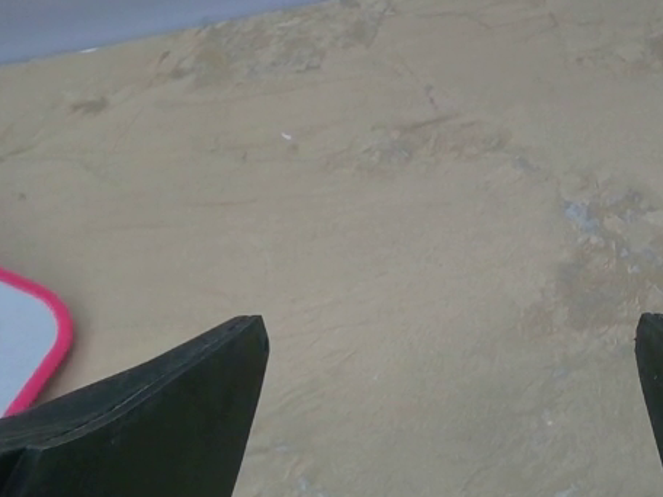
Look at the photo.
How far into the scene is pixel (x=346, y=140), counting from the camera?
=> Roughly 36.4cm.
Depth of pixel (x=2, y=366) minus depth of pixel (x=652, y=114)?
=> Roughly -6.0cm.
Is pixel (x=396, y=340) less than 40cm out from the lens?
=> Yes.
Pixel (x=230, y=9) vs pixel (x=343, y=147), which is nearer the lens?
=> Pixel (x=343, y=147).
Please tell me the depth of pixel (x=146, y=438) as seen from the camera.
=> Roughly 9.9cm.
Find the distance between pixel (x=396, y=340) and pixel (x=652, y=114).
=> Roughly 20.2cm.
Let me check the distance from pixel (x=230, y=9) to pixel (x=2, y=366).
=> Roughly 32.3cm.
